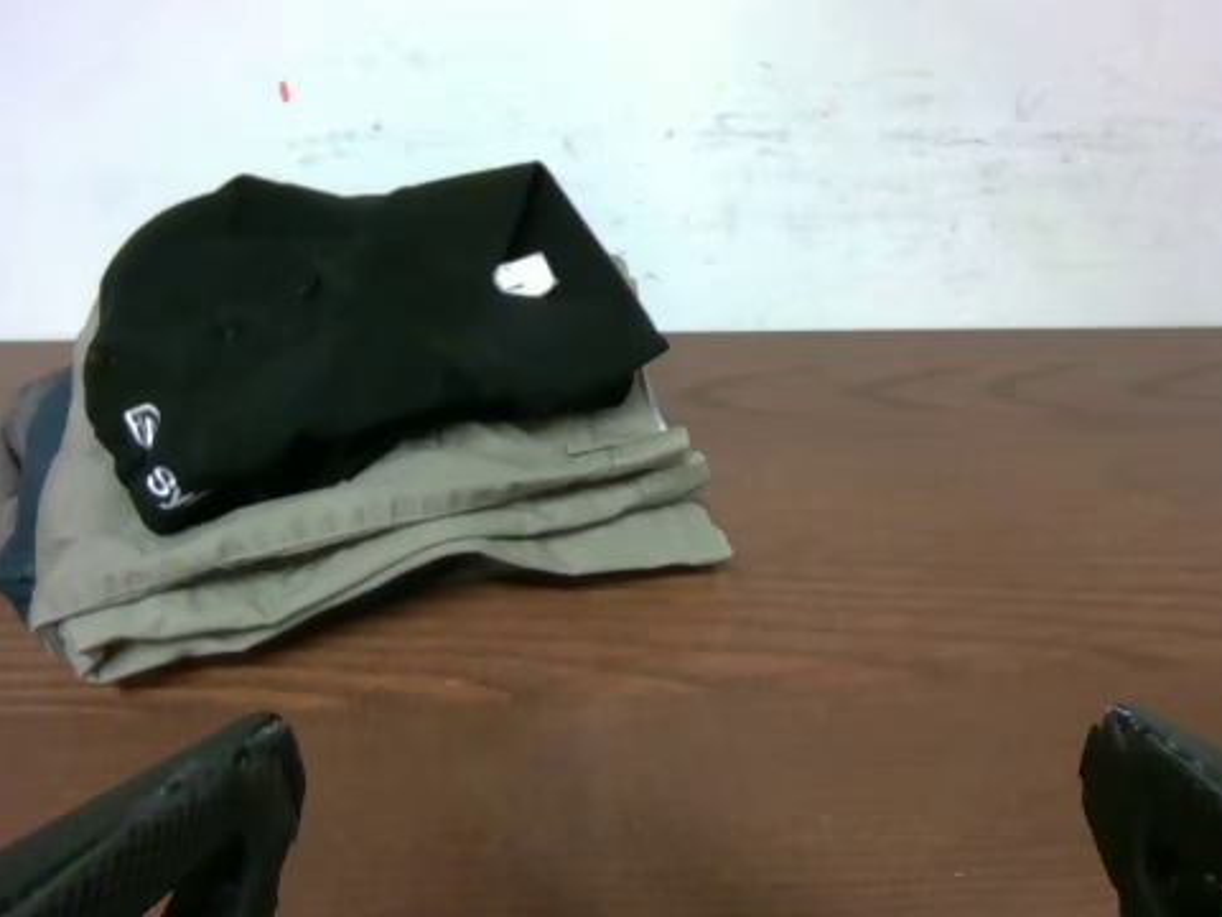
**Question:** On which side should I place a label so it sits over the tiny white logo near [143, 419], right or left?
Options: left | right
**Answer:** left

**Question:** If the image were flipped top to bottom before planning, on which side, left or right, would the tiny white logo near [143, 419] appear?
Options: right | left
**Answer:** left

